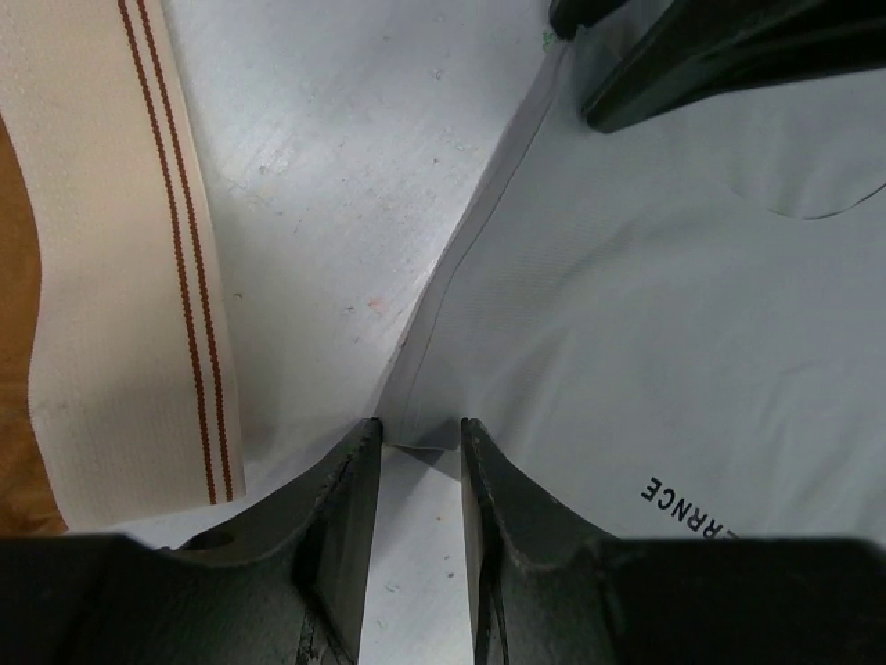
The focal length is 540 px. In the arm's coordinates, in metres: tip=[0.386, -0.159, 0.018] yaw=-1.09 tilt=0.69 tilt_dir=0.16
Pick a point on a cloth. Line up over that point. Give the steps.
Cloth: pixel (133, 419)
Spot straight below the gripper: (417, 417)
Error right in the picture: about -0.063 m
Error up in the picture: about 0.016 m
Picture right, in the arm's axes = (cos(yaw), sin(yaw)) = (cos(-1.09), sin(-1.09)) = (0.462, -0.887)
Picture up, in the arm's axes = (-sin(yaw), cos(yaw)) = (0.887, 0.462)
Move = error right * picture right + error up * picture up = -0.063 * (0.462, -0.887) + 0.016 * (0.887, 0.462) = (-0.015, 0.063) m
Goal = tip + move = (0.386, -0.159) + (-0.015, 0.063) = (0.371, -0.096) m
Length of the move = sqrt((-0.015)^2 + 0.063^2) = 0.065 m
Lined up to begin with (within 0.02 m)? 0.065 >= 0.02, so no
